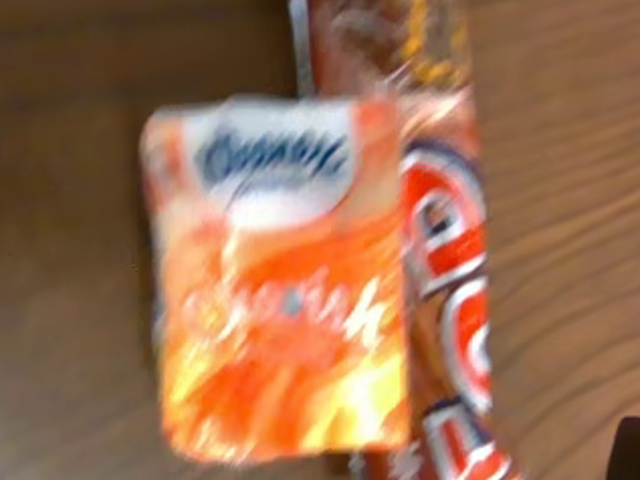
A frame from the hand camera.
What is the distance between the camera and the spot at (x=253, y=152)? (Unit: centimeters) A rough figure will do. 13 cm
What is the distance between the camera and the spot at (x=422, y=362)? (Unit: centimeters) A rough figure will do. 15 cm
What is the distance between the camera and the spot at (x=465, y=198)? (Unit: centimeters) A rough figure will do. 16 cm
